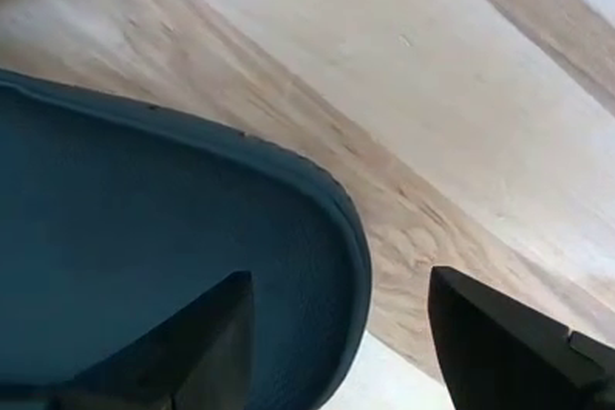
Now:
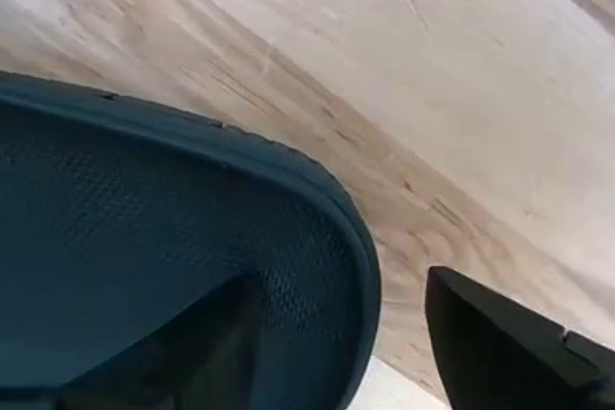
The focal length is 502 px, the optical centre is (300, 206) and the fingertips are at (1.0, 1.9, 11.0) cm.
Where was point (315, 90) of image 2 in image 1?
[327, 110]
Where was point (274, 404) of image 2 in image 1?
[275, 380]
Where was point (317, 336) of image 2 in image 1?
[316, 316]
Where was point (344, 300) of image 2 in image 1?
[340, 286]
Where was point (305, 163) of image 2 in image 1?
[313, 169]
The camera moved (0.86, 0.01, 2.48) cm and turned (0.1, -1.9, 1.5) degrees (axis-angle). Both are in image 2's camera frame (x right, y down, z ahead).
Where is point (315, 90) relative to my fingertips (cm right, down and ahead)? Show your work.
Same point in image 1: (327, 110)
Lens distortion: small
Corrected for the turn = (327, 110) rotated by (-0.1, 1.9, -1.5) degrees = (341, 110)
Parallax in x = 341 - 315 = 26 px
Pixels from centre = 341 - 300 = 41 px
Depth = (focal length * move right - pixels from centre * move ahead) / parallax = (502 * 0.86 - 41 * 2.48) / 26 = (431.72 - 101.68) / 26 = 330.04 / 26 = 12.7 cm
Right of the camera = (x - centre x) * depth / focal length = (315 - 300) * 12.7 / 502 = 0.4 cm
Down from the camera = (y - centre y) * depth / focal length = (90 - 206) * 12.7 / 502 = -2.9 cm
From the fingertips = (right, down, depth) - fingertips = (0.4, -2.9, 12.7) - (1.0, 1.9, 11.0) = (-0.6, -4.8, 1.7) cm
Would the fingertips close on that exact spot? no
